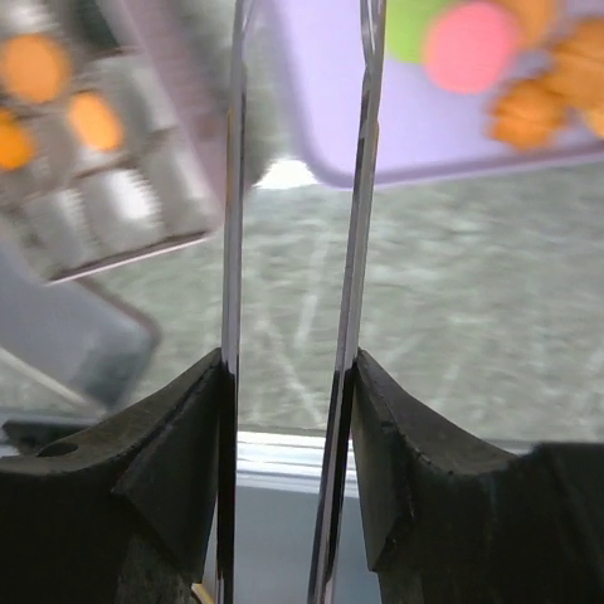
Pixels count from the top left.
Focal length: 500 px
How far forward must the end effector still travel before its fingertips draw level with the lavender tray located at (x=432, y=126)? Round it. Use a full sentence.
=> Measured along the approach axis, the fingertips are short of the lavender tray located at (x=432, y=126) by 19 centimeters.
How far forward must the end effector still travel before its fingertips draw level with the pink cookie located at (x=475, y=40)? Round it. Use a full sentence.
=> Measured along the approach axis, the fingertips are short of the pink cookie located at (x=475, y=40) by 18 centimeters.
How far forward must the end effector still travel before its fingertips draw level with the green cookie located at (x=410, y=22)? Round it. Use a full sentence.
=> Measured along the approach axis, the fingertips are short of the green cookie located at (x=410, y=22) by 20 centimeters.
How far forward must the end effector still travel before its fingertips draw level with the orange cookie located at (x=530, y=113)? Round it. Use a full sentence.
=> Measured along the approach axis, the fingertips are short of the orange cookie located at (x=530, y=113) by 17 centimeters.
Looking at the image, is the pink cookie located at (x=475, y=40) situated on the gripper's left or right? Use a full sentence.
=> The pink cookie located at (x=475, y=40) lies to the gripper's right.
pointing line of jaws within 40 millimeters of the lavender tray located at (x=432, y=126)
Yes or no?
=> No
